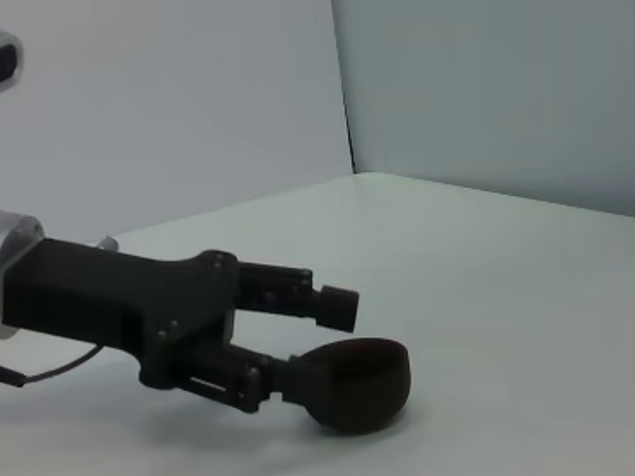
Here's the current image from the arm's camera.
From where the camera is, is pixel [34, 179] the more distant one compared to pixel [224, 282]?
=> Yes.
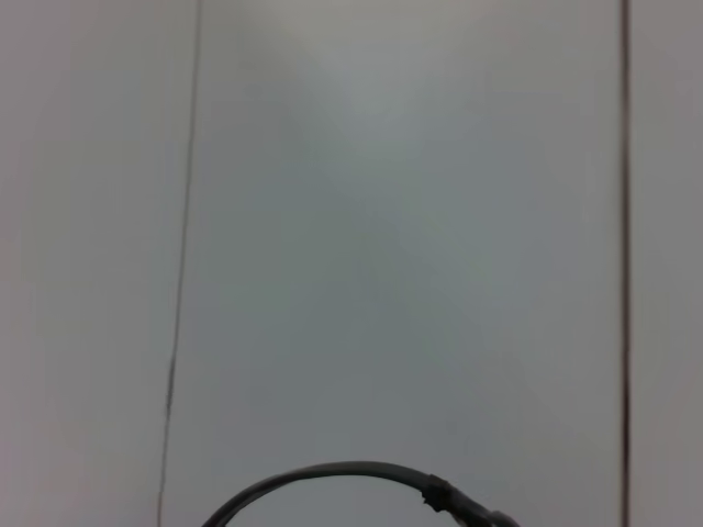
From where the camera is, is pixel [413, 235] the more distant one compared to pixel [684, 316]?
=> Yes.
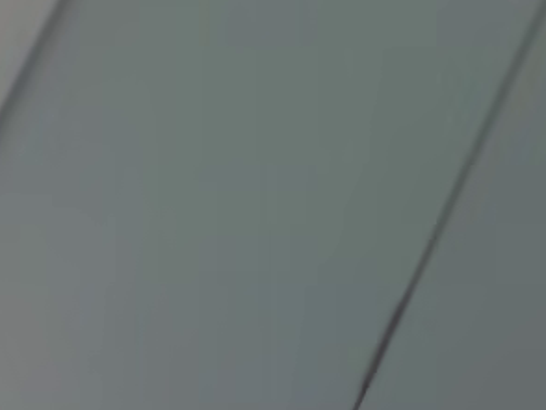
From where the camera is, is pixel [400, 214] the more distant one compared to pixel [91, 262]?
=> No.
